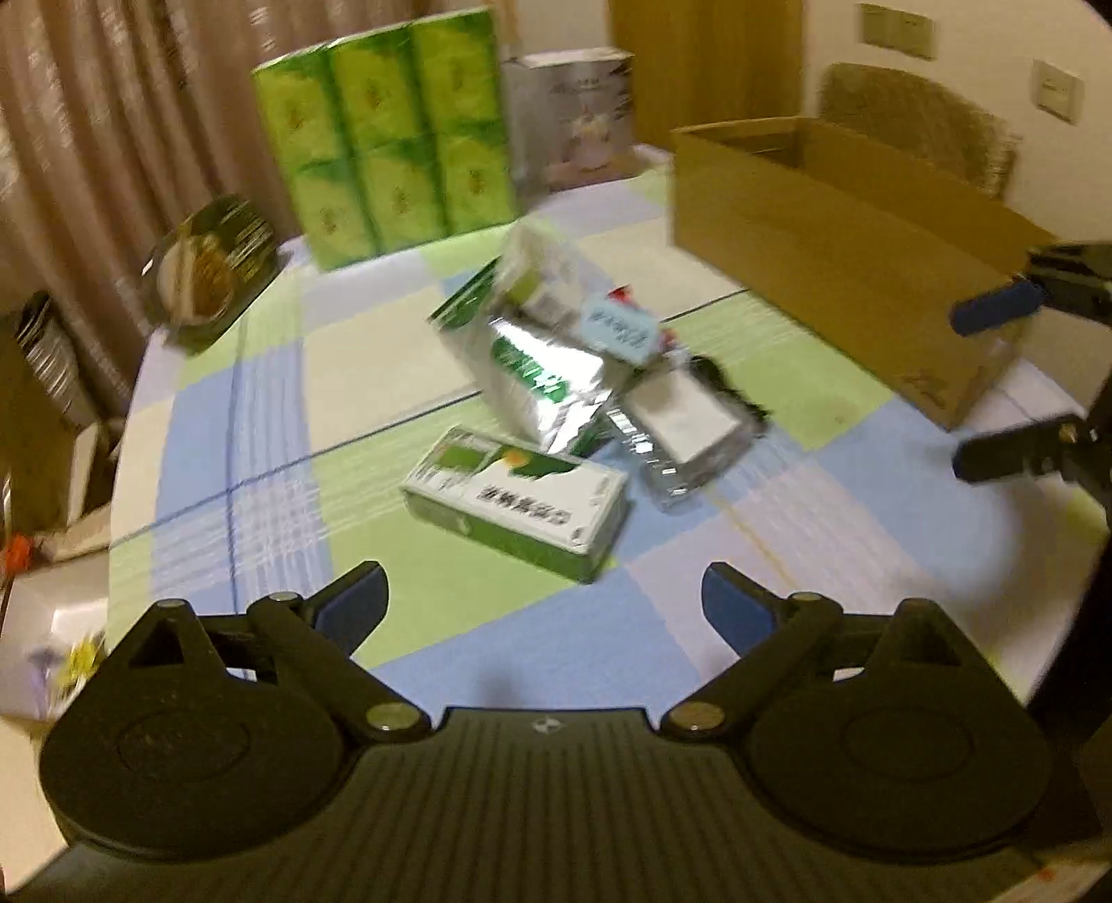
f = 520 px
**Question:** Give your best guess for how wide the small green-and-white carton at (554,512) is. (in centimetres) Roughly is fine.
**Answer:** 6 centimetres

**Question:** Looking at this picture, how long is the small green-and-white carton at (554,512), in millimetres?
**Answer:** 116 millimetres

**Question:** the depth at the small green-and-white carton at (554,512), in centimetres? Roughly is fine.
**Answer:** 26 centimetres

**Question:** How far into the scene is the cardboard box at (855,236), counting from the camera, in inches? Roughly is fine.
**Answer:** 12 inches

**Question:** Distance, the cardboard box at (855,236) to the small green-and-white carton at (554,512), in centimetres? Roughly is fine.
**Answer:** 28 centimetres

